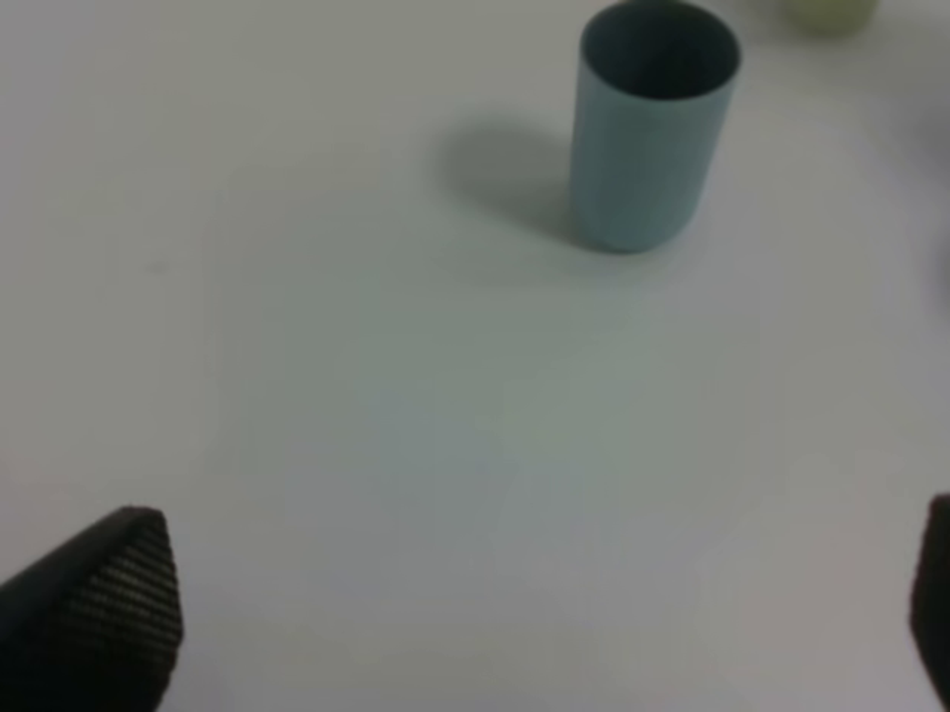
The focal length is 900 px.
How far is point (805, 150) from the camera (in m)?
0.471
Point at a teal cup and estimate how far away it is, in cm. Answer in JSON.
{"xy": [655, 126], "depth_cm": 36.3}
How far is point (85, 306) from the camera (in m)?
0.405
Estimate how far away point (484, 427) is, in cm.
36.3
